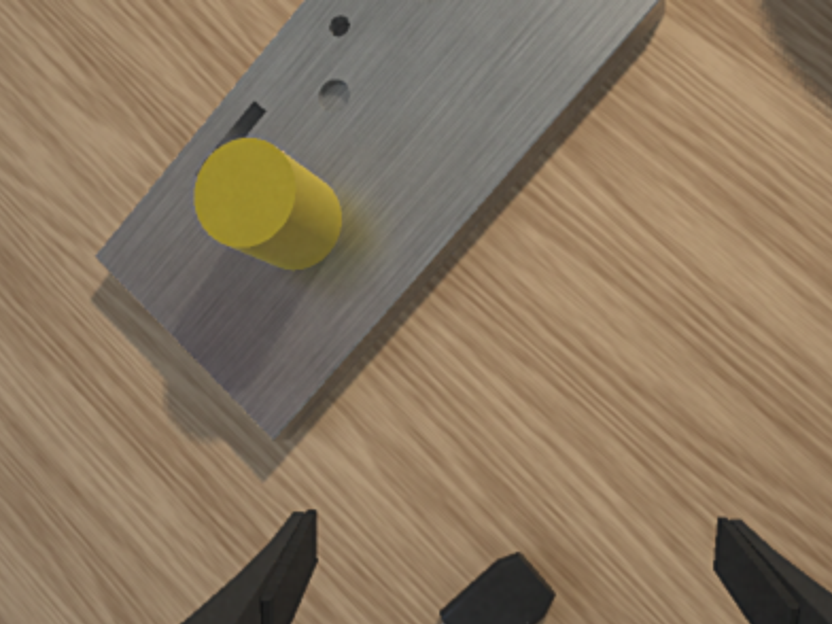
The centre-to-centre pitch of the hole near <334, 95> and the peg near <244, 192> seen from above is 39 mm.
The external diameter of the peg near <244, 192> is 29 mm.
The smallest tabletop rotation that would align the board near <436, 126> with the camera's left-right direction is 47°.
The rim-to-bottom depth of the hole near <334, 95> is 3 mm.
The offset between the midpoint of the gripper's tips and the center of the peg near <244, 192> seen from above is 113 mm.
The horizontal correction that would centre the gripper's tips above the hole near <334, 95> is 136 mm.
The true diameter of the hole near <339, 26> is 7 mm.
